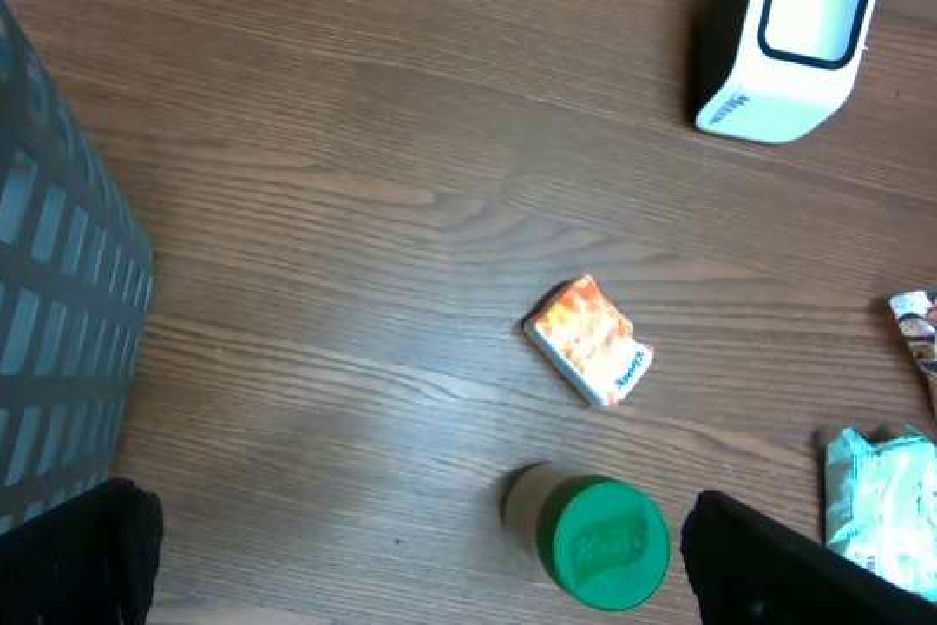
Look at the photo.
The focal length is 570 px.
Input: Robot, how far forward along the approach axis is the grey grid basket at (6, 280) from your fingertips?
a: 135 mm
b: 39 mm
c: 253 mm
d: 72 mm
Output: d: 72 mm
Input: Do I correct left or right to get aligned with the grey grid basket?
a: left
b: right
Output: a: left
